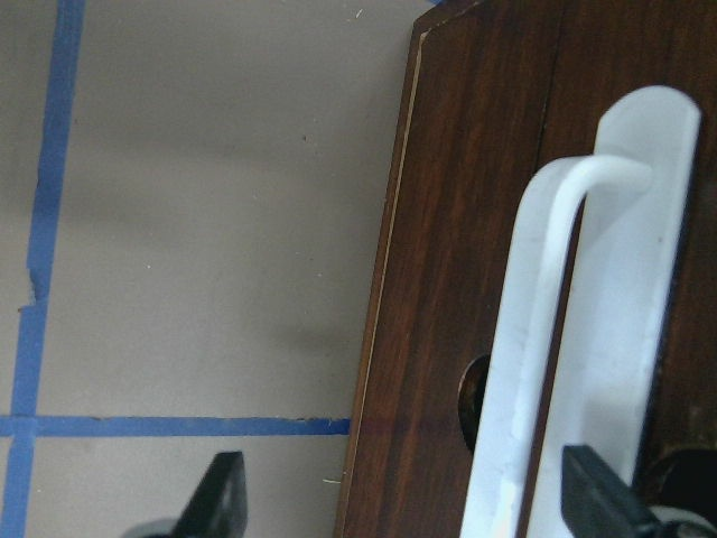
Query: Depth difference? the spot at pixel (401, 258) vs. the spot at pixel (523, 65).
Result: Around 2.7 inches.
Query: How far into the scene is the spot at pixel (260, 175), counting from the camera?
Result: Around 10.1 inches.
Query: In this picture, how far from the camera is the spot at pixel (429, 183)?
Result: Around 9.6 inches.
